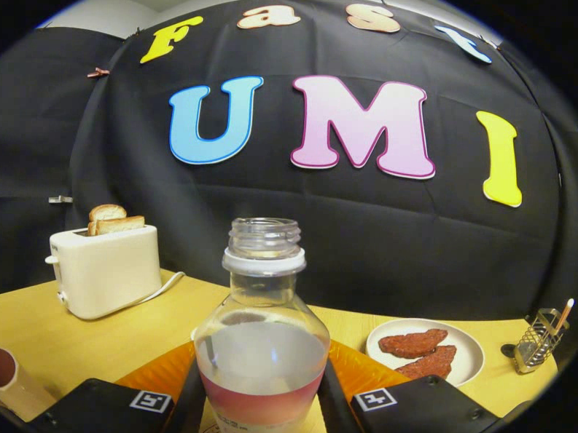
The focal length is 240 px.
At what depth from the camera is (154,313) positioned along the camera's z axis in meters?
0.352

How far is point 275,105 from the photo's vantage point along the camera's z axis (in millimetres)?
562

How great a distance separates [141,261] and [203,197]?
11.31 inches

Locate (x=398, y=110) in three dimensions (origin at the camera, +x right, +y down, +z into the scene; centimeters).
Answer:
(27.2, -30.4, 48.7)

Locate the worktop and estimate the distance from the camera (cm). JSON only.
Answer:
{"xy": [84, 333], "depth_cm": 23.2}

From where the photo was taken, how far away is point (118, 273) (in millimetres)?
331

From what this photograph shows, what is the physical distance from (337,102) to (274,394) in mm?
623

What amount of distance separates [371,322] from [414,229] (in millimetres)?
256

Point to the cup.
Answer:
(0, 373)

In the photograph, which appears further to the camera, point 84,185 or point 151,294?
point 84,185

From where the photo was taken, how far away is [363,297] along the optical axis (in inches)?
20.55

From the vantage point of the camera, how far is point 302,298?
56.0 centimetres

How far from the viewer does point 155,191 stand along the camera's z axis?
2.178 ft

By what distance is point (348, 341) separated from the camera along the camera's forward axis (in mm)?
319

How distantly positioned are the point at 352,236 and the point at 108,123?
42.17 inches

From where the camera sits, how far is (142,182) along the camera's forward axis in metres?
0.679

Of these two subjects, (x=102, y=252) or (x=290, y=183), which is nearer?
(x=102, y=252)

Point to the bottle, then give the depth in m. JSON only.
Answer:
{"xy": [262, 348], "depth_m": 0.078}

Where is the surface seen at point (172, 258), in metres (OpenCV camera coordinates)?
(-0.354, 0.143, 0.655)
